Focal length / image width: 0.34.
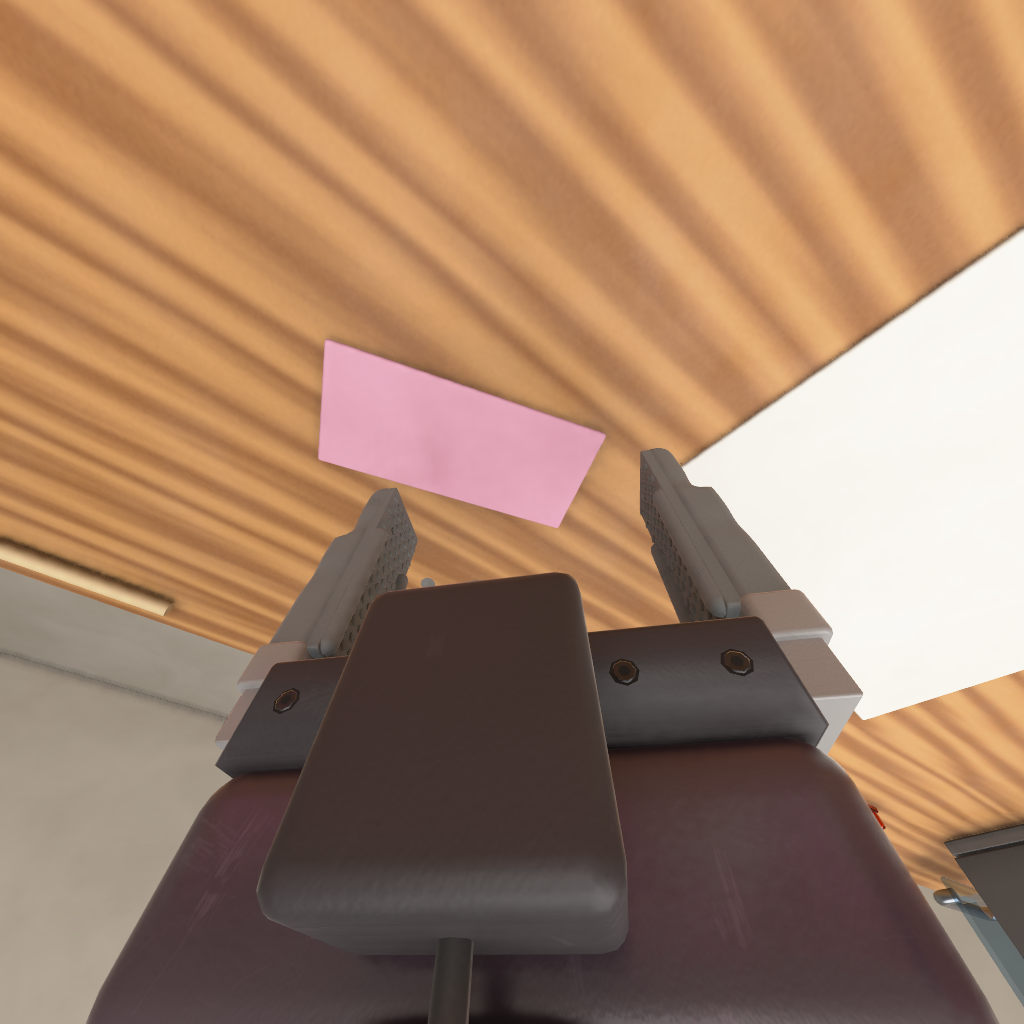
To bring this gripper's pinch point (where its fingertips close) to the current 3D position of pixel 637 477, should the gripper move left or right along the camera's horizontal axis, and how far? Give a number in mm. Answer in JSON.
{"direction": "right", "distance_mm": 61}

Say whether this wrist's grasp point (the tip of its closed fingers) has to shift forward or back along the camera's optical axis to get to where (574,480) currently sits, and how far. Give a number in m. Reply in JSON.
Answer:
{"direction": "forward", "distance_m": 0.040}

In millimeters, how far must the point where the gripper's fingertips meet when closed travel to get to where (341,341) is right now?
101

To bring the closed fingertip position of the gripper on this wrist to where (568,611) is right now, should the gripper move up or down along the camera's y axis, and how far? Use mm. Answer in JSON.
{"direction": "down", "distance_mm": 18}

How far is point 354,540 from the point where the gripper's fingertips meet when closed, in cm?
6.4

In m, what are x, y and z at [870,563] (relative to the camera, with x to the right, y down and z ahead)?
(0.208, 0.030, 0.227)

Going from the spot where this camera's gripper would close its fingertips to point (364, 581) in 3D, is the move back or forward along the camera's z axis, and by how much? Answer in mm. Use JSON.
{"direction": "back", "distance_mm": 43}

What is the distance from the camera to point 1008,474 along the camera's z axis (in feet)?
0.629

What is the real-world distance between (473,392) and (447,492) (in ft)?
0.182

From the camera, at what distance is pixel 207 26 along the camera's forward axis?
11.5cm

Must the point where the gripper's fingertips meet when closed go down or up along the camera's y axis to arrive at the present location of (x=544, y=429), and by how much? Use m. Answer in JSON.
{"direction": "up", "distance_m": 0.033}

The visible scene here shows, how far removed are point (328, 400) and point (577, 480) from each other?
0.123m

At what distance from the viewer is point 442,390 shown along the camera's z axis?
17.3cm

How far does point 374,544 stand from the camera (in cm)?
12.7

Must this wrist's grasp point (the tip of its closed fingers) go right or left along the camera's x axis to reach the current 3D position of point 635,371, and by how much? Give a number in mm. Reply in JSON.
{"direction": "right", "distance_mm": 50}

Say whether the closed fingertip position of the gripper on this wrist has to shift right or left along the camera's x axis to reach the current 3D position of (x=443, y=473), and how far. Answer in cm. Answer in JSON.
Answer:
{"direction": "left", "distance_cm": 3.8}

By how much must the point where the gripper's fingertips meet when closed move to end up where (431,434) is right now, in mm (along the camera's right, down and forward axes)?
(-41, -31, 27)

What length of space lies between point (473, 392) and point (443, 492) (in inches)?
2.21

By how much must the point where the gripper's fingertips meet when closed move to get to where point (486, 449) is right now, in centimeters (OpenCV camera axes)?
(-1.6, -2.5, 3.1)

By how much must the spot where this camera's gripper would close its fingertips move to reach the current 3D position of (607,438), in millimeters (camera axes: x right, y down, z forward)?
(43, -30, 30)
